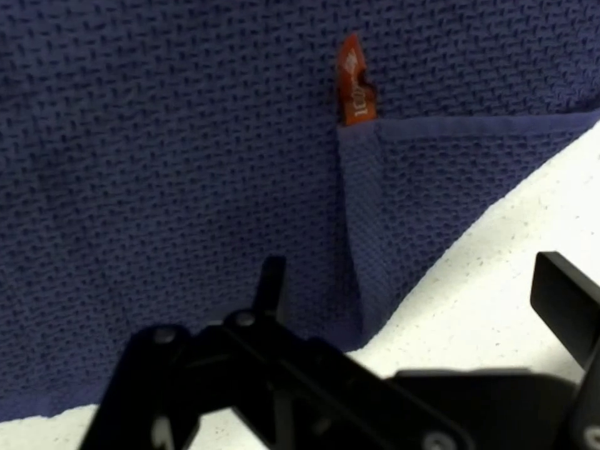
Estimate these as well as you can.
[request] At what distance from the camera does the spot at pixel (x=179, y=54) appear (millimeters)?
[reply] 139
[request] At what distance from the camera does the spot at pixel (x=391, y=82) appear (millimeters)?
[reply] 158
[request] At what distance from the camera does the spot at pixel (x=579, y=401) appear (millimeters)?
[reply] 74
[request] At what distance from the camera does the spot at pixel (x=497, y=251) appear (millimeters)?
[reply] 221
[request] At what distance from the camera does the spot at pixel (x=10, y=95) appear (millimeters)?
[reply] 136
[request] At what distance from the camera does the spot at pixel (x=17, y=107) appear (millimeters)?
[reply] 138
